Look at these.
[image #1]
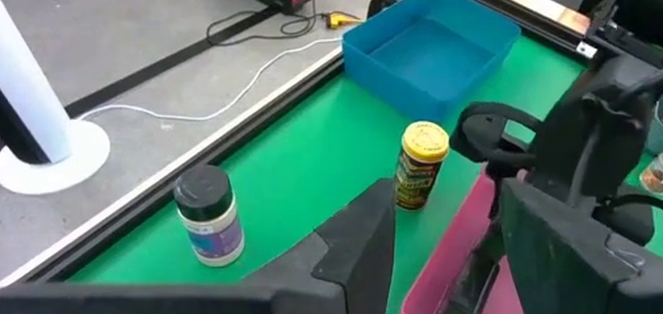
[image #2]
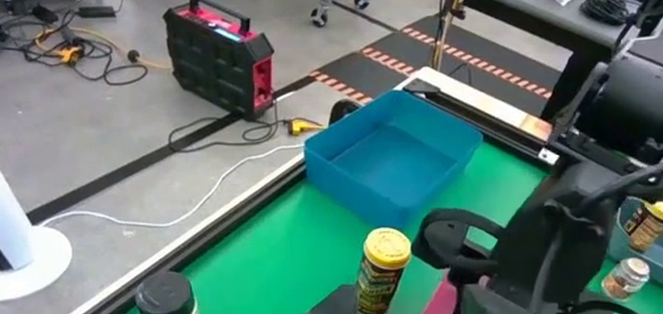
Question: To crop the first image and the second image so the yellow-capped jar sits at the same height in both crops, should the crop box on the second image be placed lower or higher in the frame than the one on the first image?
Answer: lower

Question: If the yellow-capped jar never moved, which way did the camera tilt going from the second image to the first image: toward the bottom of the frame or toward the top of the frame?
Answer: toward the bottom of the frame

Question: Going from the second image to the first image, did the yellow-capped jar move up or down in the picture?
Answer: up

